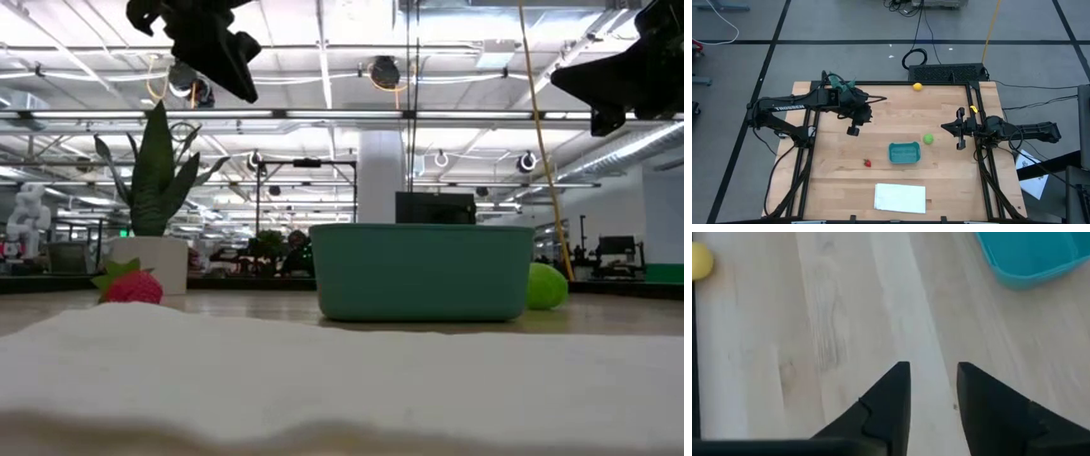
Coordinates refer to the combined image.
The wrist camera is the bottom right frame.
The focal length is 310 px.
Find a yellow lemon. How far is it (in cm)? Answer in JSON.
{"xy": [693, 260], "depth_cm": 37.6}
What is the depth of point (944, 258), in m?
0.339
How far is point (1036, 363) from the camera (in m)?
0.294
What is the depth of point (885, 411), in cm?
7.0
